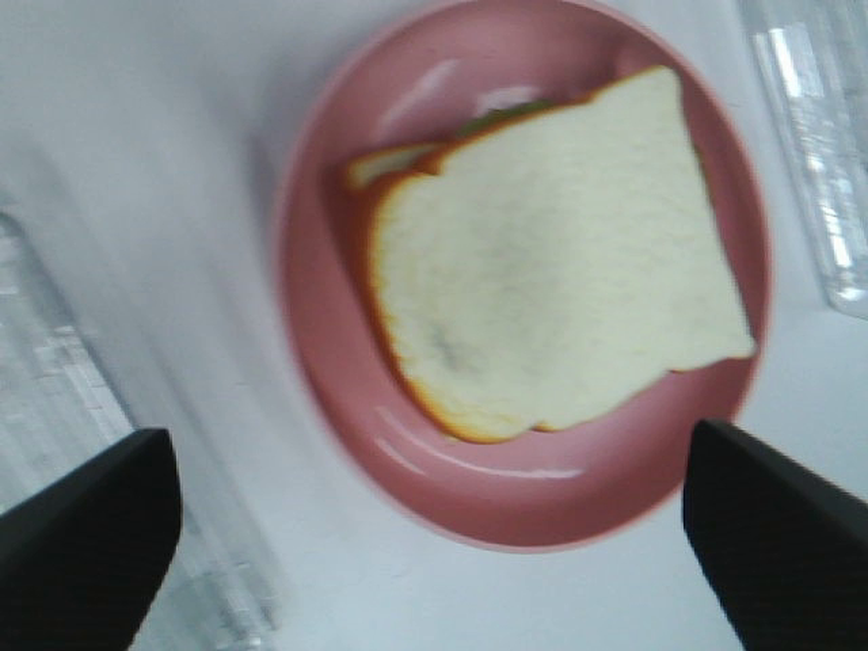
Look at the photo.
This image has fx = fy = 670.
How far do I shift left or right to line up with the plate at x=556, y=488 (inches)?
2.2 to the right
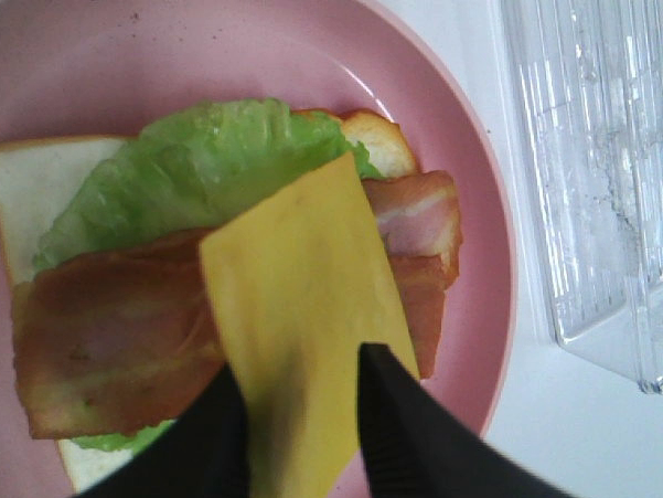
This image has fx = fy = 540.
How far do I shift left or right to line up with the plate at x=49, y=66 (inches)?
2.6 to the left
